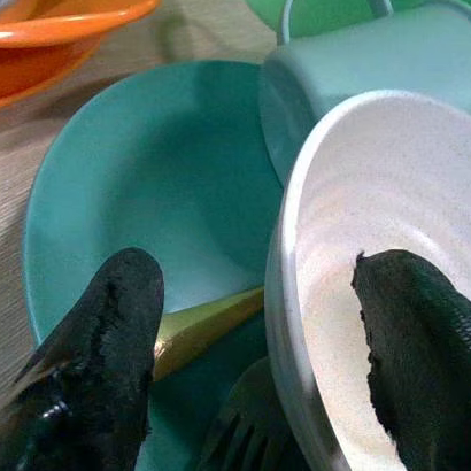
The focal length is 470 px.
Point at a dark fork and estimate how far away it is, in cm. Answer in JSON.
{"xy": [246, 434], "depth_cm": 13.2}
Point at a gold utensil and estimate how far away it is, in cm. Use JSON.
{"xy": [200, 321], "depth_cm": 15.0}
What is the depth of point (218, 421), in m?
0.133
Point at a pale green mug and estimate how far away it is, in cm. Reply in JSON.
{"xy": [390, 55], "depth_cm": 16.7}
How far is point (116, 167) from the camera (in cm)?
16.2
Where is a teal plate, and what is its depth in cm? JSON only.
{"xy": [149, 178], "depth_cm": 17.4}
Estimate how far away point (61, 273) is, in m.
0.131
